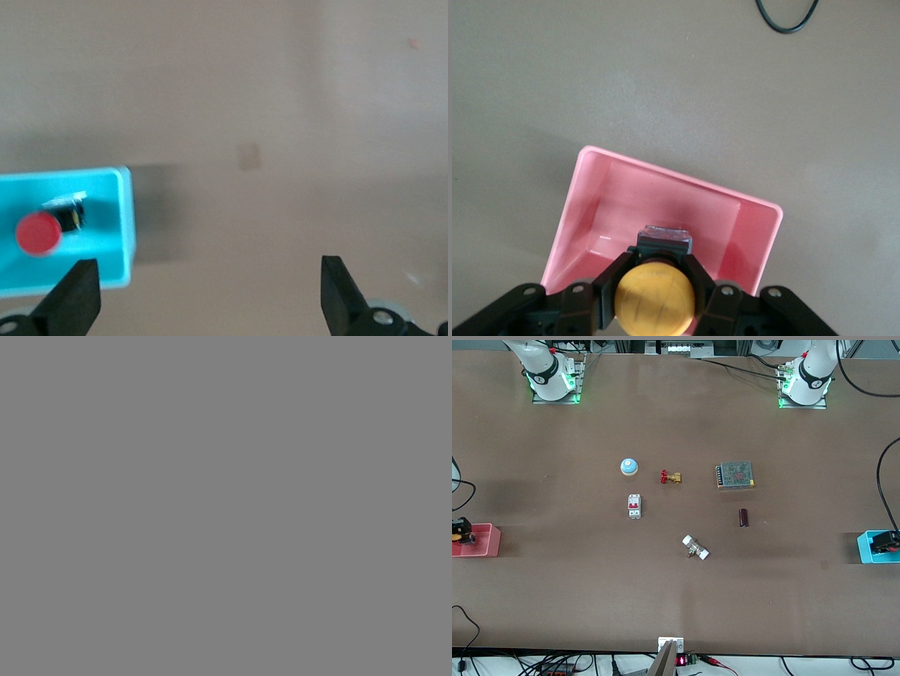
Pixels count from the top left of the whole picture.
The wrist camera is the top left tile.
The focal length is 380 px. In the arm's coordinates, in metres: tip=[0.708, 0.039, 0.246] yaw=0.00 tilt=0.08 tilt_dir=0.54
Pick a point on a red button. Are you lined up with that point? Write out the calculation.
Red button: at (38, 234)
Spot straight below the gripper: (212, 169)
Gap right in the picture ≈ -0.154 m
Gap up in the picture ≈ -0.039 m
Picture right, in the arm's axes = (cos(yaw), sin(yaw)) = (cos(0.00), sin(0.00)) = (1.000, 0.000)
Picture up, in the arm's axes = (-sin(yaw), cos(yaw)) = (0.000, 1.000)
Move = gap right * picture right + gap up * picture up = -0.154 * (1.000, 0.000) + (-0.039) * (0.000, 1.000) = (-0.154, -0.039) m
New position = tip + move = (0.708, 0.039) + (-0.154, -0.039) = (0.554, 0.000) m
Distance to move = sqrt((-0.154)^2 + (-0.039)^2) = 0.159 m
Lined up (within 0.02 m)? 0.159 >= 0.02, so no
